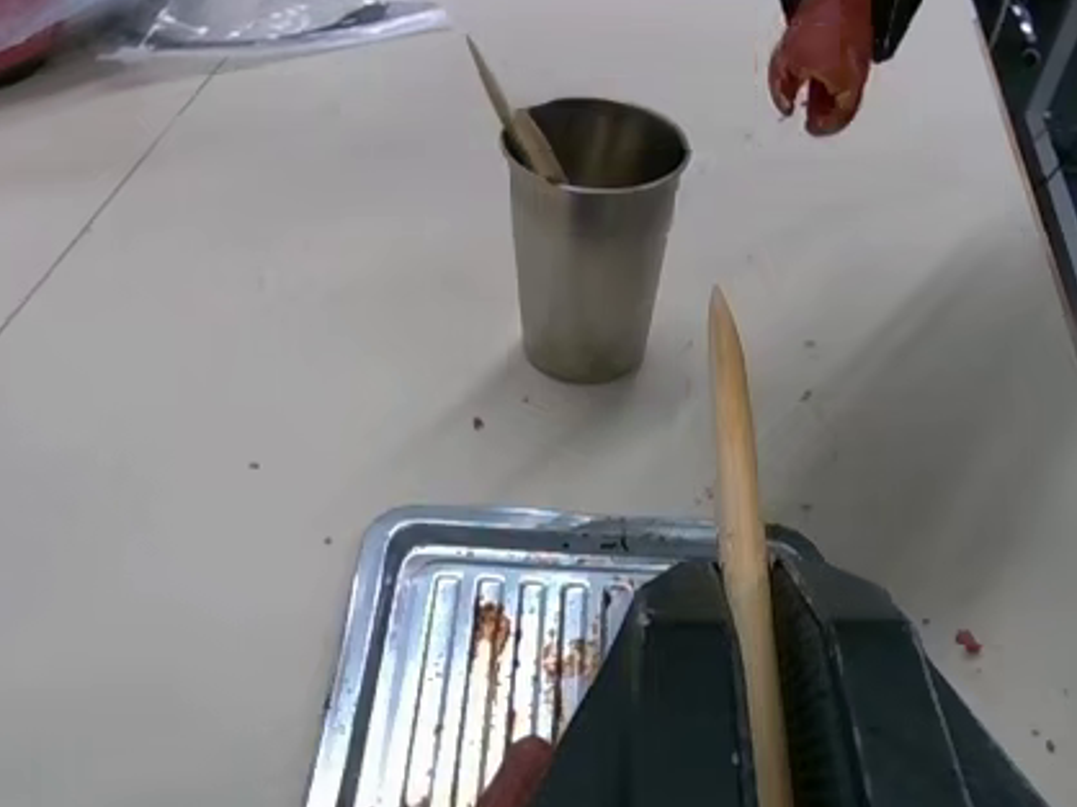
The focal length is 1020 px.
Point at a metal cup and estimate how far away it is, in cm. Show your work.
Position in the image: (596, 241)
Edge pixels: (592, 100), (605, 383)
Apparent size = √((605 − 592)² + (383 − 100)²) = 283 px
Real size ≈ 9.7 cm
Depth = focal length × real size ÷ apparent size = 1020 × 9.7 ÷ 283 = 35.0 cm
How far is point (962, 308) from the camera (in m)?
0.434
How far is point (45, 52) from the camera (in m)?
0.477
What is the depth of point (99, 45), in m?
0.493
